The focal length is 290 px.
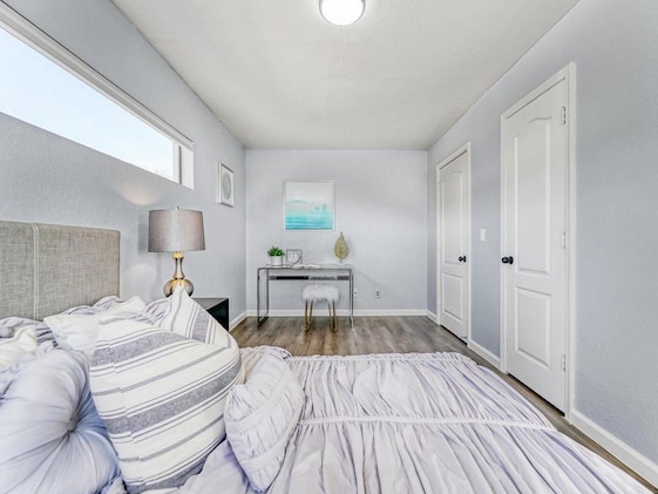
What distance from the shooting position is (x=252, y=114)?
300 cm

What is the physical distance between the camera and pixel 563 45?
1.67 m

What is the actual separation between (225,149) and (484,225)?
114 inches

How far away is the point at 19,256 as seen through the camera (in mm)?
1049

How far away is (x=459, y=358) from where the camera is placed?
4.32ft

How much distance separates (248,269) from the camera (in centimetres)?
412

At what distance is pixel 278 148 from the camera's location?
406 cm

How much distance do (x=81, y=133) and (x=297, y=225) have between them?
2771mm

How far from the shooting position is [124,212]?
1704 mm

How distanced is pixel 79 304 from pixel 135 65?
149cm

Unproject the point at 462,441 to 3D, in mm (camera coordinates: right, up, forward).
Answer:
(362, -523, 755)

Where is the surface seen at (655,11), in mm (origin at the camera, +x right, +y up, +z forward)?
(1428, 1031, 1195)

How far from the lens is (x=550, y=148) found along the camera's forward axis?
177 cm

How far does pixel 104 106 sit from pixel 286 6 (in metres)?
1.16

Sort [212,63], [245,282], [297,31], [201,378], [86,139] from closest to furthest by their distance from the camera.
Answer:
[201,378], [86,139], [297,31], [212,63], [245,282]

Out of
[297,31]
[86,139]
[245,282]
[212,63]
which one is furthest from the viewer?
[245,282]

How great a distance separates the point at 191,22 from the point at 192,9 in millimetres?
110

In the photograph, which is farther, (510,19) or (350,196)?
(350,196)

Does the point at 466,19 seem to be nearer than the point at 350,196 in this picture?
Yes

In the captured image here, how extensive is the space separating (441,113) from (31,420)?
3.42 m

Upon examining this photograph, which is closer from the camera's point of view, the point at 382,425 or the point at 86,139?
the point at 382,425

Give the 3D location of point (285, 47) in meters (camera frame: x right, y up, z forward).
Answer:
(-0.29, 1.37, 1.98)

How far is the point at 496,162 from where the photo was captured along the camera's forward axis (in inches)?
92.8
